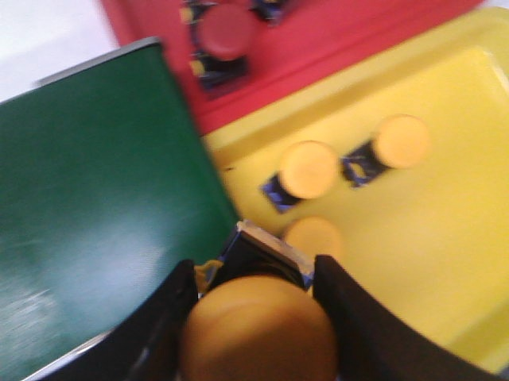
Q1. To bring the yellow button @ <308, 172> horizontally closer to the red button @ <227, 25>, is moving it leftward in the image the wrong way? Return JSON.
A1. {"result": "no"}

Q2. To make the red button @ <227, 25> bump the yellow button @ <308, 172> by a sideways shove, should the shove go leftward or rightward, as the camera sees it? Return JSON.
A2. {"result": "rightward"}

